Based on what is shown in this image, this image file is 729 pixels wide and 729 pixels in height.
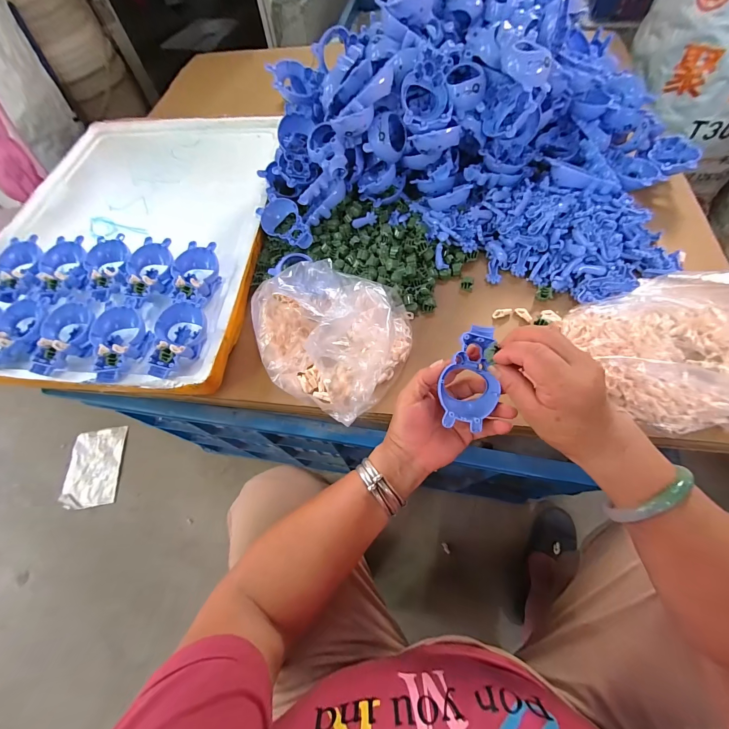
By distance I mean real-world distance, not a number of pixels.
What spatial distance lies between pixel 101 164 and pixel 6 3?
2.297 feet

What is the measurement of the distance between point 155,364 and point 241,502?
18.7 centimetres

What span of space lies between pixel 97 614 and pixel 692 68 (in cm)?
169.5

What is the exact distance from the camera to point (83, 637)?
0.683 meters

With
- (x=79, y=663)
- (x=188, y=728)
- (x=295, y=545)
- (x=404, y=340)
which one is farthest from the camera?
(x=79, y=663)

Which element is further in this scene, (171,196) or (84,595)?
(84,595)

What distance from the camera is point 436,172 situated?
0.458m

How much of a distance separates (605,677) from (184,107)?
126.5 centimetres

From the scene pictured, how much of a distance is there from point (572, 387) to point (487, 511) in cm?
60.1

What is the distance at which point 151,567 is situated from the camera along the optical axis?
715 mm

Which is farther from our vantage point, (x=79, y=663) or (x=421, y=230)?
(x=79, y=663)

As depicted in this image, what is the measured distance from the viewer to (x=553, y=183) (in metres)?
0.453

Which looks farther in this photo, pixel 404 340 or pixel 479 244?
pixel 479 244

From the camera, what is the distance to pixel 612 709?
11.26 inches

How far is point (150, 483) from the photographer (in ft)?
2.625

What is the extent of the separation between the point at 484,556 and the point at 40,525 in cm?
103.7

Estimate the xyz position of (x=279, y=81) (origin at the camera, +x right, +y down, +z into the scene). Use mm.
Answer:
(-120, -396, 445)

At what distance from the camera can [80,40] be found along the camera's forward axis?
3.188ft

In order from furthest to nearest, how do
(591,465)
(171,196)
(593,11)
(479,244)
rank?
1. (593,11)
2. (171,196)
3. (479,244)
4. (591,465)

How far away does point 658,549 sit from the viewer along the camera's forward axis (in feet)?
0.804

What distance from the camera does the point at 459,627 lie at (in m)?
0.630

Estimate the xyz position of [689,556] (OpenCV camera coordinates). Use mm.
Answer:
(235, 139, 230)

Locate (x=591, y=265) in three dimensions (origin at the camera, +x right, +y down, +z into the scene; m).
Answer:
(0.300, -0.131, 0.420)
